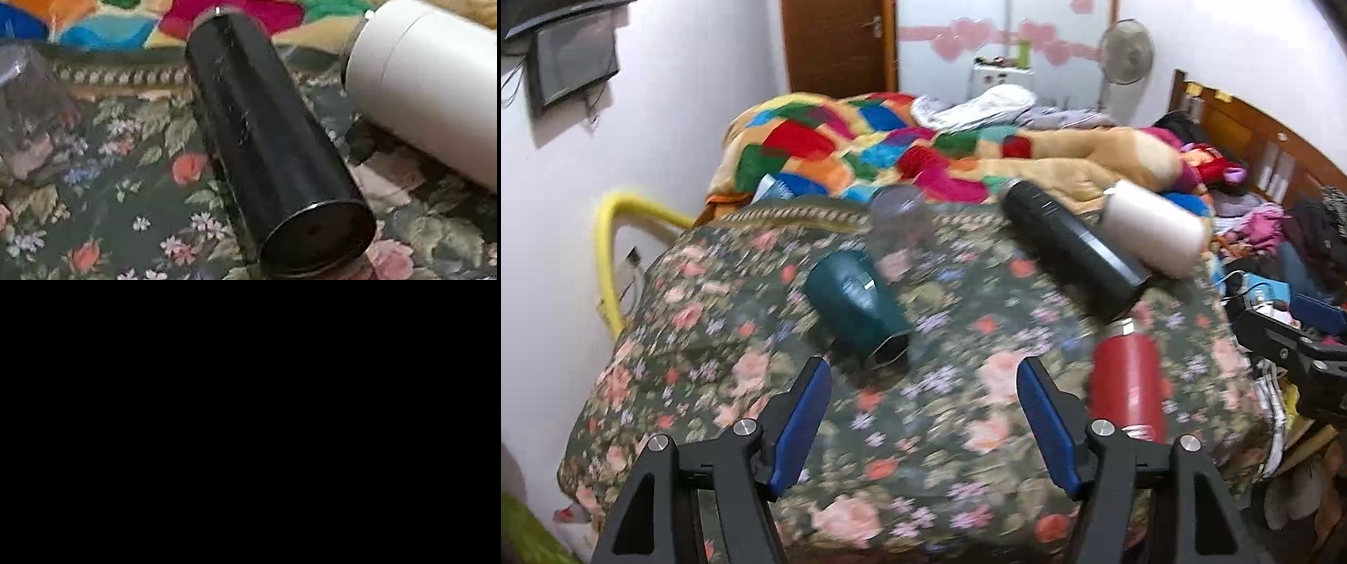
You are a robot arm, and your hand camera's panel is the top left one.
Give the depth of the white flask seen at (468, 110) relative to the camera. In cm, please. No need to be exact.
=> 28 cm from the camera.
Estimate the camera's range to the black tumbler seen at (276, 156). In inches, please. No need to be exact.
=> I'd say 11 in.
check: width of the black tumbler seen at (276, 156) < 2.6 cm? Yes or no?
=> no
